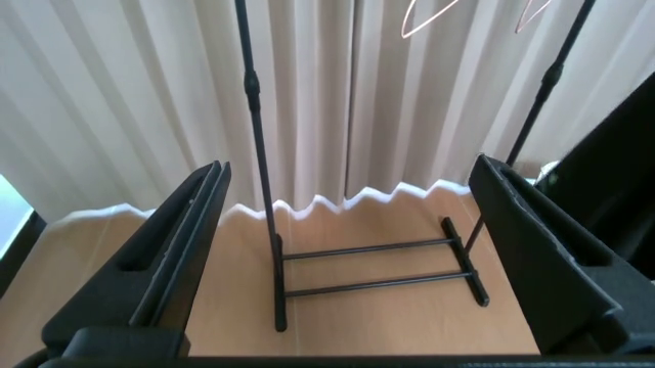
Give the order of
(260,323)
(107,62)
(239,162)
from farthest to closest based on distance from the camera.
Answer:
1. (239,162)
2. (260,323)
3. (107,62)

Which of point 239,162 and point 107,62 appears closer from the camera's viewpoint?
point 107,62

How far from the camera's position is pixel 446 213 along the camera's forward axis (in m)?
1.533

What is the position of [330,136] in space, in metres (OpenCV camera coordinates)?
(0.021, -0.178, 1.283)

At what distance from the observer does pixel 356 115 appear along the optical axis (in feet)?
3.956

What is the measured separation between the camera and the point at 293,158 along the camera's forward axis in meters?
1.309

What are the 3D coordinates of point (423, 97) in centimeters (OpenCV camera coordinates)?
(37.8, -32.7, 127.7)

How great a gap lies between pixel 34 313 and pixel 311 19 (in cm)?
138.0

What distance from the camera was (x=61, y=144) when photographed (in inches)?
46.95

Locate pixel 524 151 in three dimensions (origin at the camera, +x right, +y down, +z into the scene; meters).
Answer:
(0.911, -0.141, 1.510)

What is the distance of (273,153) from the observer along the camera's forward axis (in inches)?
51.86

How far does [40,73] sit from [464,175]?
1.650 meters

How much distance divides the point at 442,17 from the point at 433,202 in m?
0.825

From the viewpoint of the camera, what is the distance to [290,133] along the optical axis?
48.62 inches

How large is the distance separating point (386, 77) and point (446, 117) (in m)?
0.306

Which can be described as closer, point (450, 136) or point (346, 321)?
point (346, 321)

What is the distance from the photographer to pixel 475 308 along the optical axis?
1.206m

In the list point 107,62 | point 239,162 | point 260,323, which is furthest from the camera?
point 239,162

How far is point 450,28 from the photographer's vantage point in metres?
1.073

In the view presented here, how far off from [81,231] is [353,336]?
123.5 centimetres

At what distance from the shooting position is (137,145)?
4.041 feet

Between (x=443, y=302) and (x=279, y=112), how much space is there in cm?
91.4
